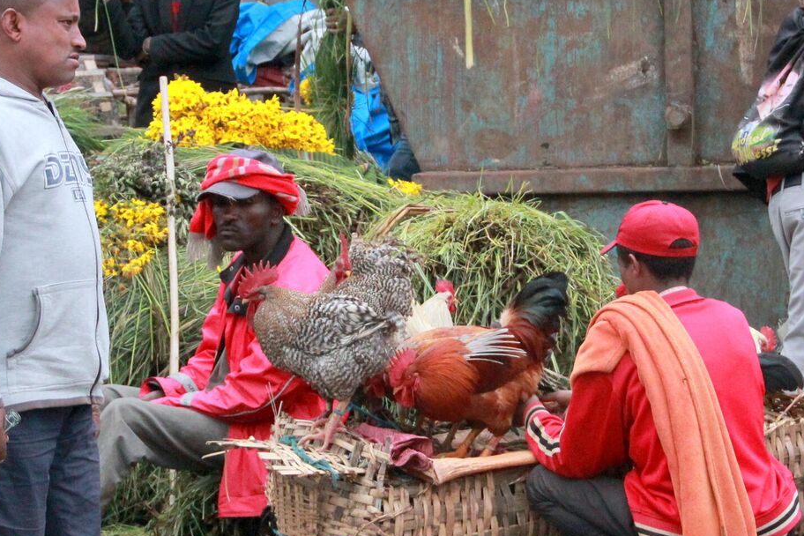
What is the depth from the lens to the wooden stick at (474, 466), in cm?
507.0
